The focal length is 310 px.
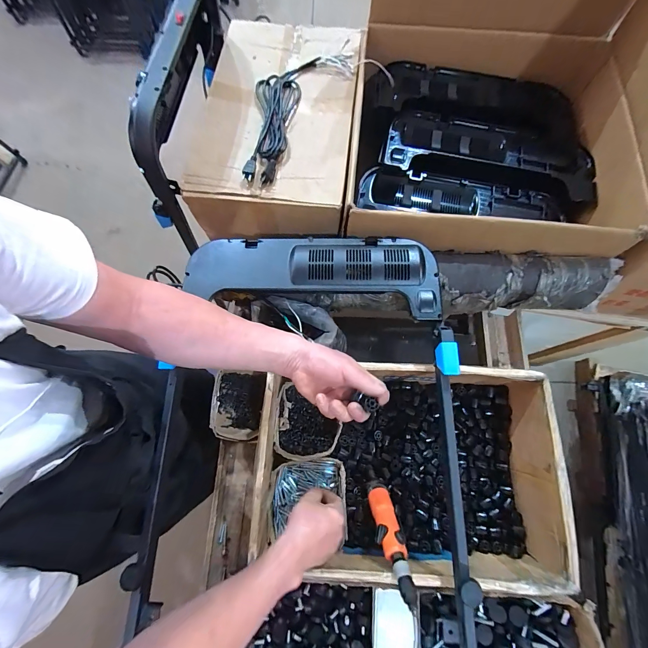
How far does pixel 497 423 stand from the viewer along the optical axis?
66.6 cm

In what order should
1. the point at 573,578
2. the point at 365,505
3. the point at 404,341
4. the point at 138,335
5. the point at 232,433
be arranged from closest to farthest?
the point at 138,335 < the point at 573,578 < the point at 365,505 < the point at 232,433 < the point at 404,341

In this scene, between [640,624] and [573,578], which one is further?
[640,624]

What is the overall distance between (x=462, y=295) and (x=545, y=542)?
491mm

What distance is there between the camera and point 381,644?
0.577 metres

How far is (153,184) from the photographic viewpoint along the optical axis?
624 millimetres

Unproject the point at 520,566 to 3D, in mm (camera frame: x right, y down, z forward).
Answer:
(354, 437, 556)

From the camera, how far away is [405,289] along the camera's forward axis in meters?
0.572

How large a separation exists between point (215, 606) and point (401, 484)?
40.3 centimetres

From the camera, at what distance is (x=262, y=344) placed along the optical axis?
458 millimetres

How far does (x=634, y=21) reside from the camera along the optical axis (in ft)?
2.146

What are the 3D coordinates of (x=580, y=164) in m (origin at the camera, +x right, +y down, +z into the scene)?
(0.613, -0.380, 0.736)

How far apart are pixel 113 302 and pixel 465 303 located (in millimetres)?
600

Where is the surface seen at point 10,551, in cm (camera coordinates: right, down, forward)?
(-23.4, 17.0, 23.0)

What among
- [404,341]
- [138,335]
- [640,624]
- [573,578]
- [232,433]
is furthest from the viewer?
[640,624]

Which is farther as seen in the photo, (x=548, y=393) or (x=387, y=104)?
(x=387, y=104)

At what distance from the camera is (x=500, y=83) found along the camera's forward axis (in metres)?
0.775

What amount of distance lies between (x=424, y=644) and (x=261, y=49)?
1.361m

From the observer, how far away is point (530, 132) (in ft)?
2.406

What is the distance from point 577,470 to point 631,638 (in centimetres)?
50.2

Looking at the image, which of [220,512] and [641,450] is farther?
[641,450]

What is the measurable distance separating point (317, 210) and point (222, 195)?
0.198 metres

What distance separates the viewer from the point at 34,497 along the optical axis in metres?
0.253
